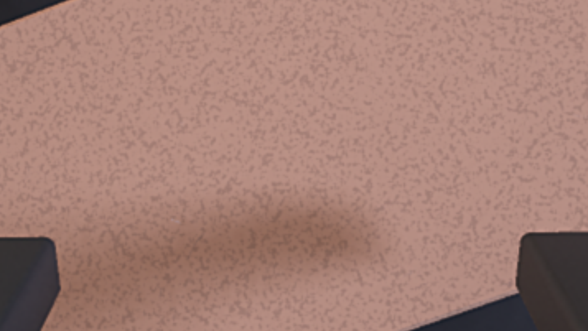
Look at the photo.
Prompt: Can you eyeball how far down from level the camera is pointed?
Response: About 84°

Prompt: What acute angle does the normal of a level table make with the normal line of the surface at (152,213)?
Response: About 0°

